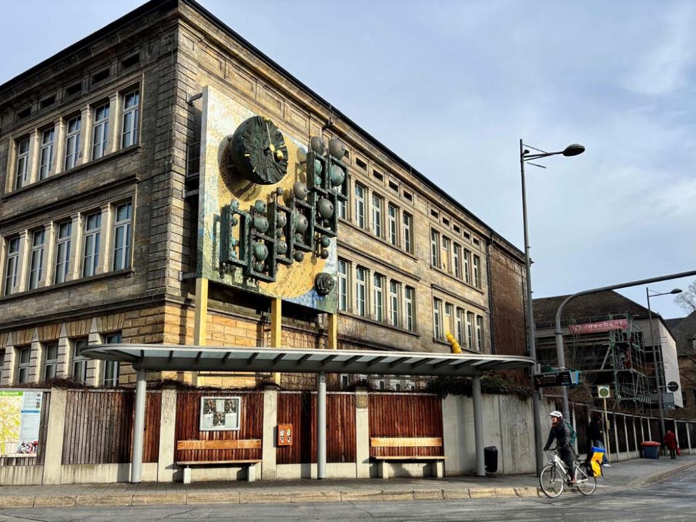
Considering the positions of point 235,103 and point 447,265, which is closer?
point 235,103

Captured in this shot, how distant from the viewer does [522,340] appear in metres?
52.4

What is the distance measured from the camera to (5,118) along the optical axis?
28.3 metres

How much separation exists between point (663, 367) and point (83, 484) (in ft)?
195

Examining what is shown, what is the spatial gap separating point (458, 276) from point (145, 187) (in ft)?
80.5

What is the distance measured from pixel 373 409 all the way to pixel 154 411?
584 centimetres

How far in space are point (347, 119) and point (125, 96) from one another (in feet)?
35.1

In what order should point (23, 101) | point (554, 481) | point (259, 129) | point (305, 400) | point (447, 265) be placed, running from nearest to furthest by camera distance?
point (554, 481)
point (305, 400)
point (259, 129)
point (23, 101)
point (447, 265)

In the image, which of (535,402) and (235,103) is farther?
(235,103)

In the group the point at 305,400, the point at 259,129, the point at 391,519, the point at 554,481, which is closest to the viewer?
the point at 391,519

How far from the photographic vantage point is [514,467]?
21.2 m

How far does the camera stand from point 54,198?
25.3m

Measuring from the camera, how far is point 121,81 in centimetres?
2444

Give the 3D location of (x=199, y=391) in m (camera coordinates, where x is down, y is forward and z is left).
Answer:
(3.28, 17.62, 3.75)

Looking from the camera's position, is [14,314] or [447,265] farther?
[447,265]

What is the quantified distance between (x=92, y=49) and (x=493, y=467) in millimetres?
19627

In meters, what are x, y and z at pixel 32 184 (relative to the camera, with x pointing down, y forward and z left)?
(-2.86, 26.07, 11.84)

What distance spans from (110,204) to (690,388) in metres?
65.1

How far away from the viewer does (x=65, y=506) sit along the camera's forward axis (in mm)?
13076

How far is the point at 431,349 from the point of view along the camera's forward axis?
3760 centimetres

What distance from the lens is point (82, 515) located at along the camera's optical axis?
1164cm

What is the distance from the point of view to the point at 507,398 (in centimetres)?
2137

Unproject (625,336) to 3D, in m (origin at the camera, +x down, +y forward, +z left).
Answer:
(6.76, 63.45, -25.03)
